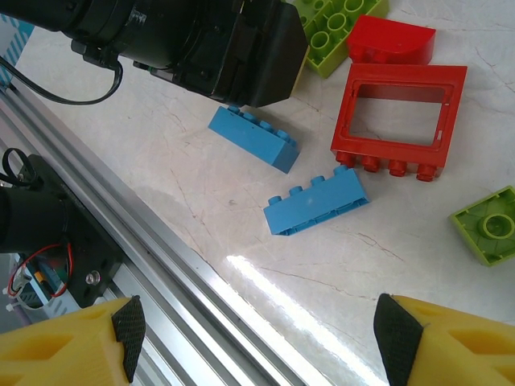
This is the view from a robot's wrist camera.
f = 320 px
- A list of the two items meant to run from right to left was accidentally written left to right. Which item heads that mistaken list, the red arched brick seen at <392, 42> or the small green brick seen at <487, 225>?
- the red arched brick
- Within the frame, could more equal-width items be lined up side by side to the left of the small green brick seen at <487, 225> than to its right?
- yes
